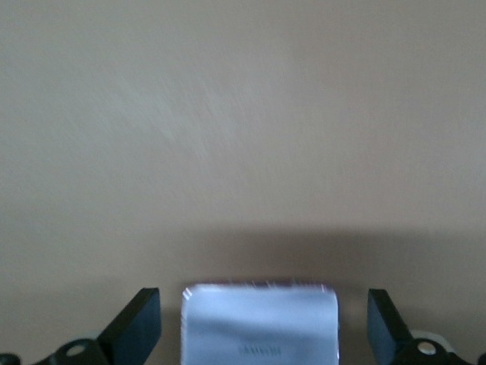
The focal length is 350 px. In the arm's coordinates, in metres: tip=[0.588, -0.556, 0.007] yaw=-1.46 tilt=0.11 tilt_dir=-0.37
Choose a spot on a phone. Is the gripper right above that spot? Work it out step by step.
Phone: pixel (260, 342)
Where the gripper would land: (264, 296)
Error right in the picture ≈ -0.002 m
Error up in the picture ≈ -0.018 m
Picture right, in the arm's axes = (cos(yaw), sin(yaw)) = (cos(-1.46), sin(-1.46)) = (0.111, -0.994)
Picture up, in the arm's axes = (-sin(yaw), cos(yaw)) = (0.994, 0.111)
Move = error right * picture right + error up * picture up = -0.002 * (0.111, -0.994) + (-0.018) * (0.994, 0.111) = (-0.018, 0.000) m
New position = tip + move = (0.588, -0.556) + (-0.018, 0.000) = (0.570, -0.556) m
Distance to move = sqrt((-0.018)^2 + 0.000^2) = 0.018 m
Lined up (within 0.02 m)? 0.018 < 0.02, so yes
